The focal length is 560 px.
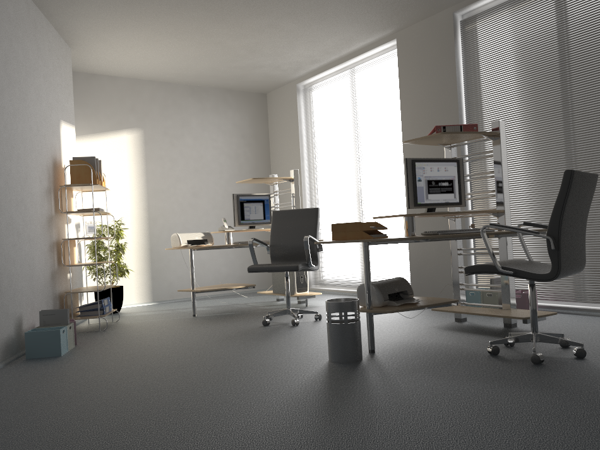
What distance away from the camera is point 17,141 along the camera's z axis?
4.42m

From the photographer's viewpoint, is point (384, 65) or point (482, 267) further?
point (384, 65)

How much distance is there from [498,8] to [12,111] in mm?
4335

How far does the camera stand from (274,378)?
3.06m

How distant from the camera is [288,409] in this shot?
2495 millimetres

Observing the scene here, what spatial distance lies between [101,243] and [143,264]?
97 cm

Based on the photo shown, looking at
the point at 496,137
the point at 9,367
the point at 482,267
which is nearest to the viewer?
the point at 482,267

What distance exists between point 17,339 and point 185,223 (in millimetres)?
3686

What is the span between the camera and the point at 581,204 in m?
3.17

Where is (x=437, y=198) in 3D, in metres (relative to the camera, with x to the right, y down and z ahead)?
(1.03, -0.20, 4.19)

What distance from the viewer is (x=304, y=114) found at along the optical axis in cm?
796

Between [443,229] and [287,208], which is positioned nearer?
[443,229]

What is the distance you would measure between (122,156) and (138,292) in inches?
69.9

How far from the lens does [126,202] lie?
7.28 meters

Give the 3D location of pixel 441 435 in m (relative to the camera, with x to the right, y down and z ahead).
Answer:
(0.53, 0.78, 2.07)

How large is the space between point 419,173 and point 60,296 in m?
3.52

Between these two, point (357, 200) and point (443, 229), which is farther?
point (357, 200)

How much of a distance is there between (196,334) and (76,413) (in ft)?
6.92

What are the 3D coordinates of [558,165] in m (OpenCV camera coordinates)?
(2.22, -0.52, 4.81)

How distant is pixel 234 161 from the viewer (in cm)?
821

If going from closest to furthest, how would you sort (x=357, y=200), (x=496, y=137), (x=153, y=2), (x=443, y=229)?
(x=496, y=137)
(x=153, y=2)
(x=443, y=229)
(x=357, y=200)

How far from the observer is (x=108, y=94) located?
722 cm

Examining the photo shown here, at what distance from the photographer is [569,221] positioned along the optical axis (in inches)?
121
